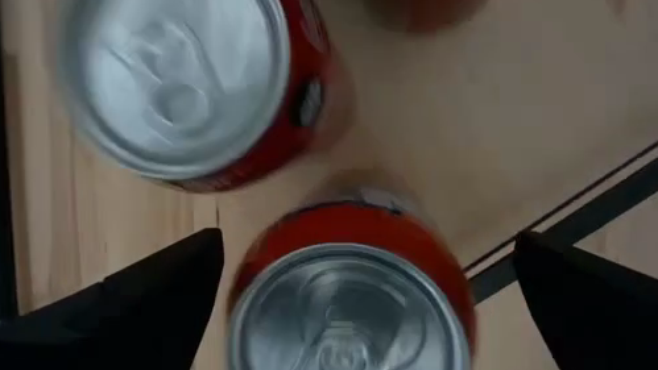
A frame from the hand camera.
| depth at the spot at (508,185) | 13 inches |
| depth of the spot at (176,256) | 3 inches |
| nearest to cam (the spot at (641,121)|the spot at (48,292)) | the spot at (641,121) |
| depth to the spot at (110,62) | 4 inches |
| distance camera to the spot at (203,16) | 3 inches |
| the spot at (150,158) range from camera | 4 inches |
